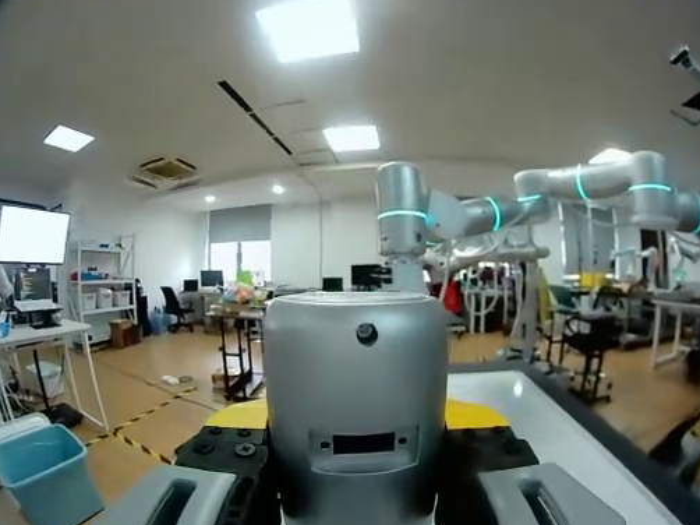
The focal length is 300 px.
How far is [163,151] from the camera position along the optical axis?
296.3 centimetres

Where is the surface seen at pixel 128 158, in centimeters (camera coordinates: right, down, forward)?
(-288.7, -137.9, 287.6)

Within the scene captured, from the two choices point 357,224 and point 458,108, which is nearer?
point 458,108

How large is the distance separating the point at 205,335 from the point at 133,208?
2538 millimetres

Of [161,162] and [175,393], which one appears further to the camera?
[161,162]

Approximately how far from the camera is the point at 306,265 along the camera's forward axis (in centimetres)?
504.9

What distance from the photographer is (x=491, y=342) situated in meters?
3.567

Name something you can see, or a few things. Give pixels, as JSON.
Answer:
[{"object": "probe", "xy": [357, 460]}]

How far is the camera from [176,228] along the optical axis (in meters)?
4.939

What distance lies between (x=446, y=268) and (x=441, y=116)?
1.914m

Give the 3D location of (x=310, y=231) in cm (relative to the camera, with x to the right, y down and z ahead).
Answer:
(-69.2, -54.7, 509.6)

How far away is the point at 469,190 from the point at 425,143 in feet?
6.241

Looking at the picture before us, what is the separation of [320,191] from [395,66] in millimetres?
3212

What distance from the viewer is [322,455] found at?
63 millimetres

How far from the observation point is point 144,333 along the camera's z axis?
155.79 inches

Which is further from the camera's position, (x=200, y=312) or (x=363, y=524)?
(x=200, y=312)

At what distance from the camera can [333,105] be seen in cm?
255.4

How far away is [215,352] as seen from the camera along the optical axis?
11.484 ft
